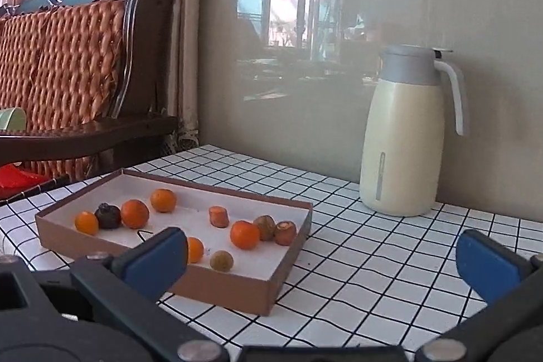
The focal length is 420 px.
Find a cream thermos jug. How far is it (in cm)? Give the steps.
Pixel: (406, 119)
Edges: (398, 215), (431, 48)
Size in the image = √((431 − 398)² + (215 − 48)²) = 170 px
Actual size ≈ 26.6 cm
Depth = focal length × actual size ÷ size in the image = 420 × 26.6 ÷ 170 = 65.7 cm
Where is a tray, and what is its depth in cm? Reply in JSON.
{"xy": [251, 287], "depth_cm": 38.3}
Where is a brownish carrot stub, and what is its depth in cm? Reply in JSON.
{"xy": [217, 212], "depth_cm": 56.7}
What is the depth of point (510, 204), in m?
0.69
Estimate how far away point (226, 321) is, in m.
0.38
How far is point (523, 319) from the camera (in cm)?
6.4
